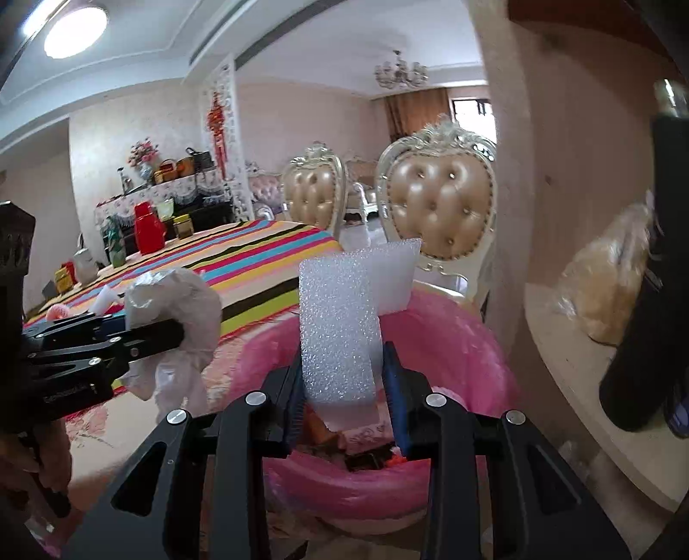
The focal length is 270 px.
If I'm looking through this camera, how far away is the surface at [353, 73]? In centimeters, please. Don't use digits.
Three hundred forty-six centimetres
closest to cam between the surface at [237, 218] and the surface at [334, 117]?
The surface at [237, 218]
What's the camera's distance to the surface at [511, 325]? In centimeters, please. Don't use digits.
Thirty-four centimetres
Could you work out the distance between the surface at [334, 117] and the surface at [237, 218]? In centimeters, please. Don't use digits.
Two hundred eighty-seven centimetres
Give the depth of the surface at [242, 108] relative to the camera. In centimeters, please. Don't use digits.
Two hundred ninety-eight centimetres
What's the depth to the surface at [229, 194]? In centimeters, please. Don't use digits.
Two hundred seventy-six centimetres
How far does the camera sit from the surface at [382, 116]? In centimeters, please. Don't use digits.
Five hundred ten centimetres
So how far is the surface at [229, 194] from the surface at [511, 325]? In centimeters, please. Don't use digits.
Three hundred twelve centimetres
